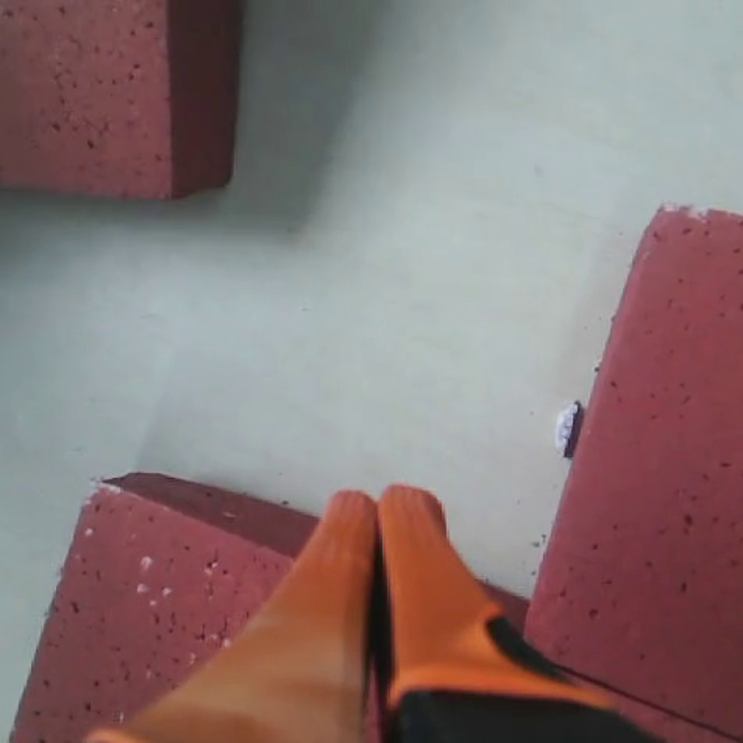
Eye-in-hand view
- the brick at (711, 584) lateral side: right
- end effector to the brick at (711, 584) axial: 5.1 centimetres
